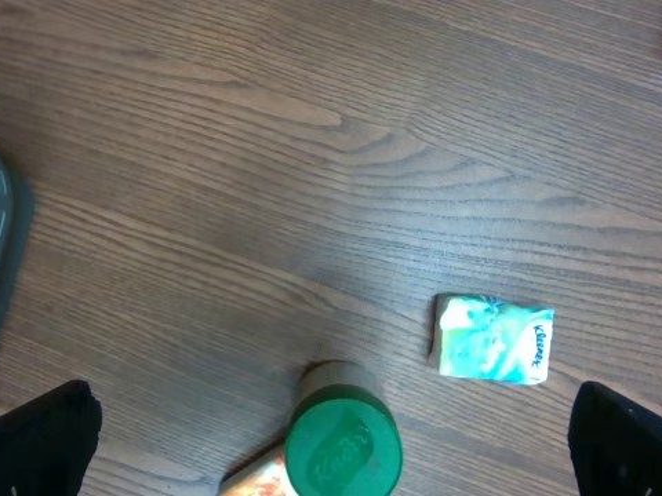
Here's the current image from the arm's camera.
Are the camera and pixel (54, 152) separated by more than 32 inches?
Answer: No
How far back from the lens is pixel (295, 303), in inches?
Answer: Roughly 12.8 inches
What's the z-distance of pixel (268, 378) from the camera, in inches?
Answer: Roughly 12.8 inches
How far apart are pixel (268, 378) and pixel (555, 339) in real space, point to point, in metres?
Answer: Roughly 0.209 metres
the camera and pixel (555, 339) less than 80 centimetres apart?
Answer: Yes
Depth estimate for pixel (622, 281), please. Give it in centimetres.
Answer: Roughly 32.7 centimetres
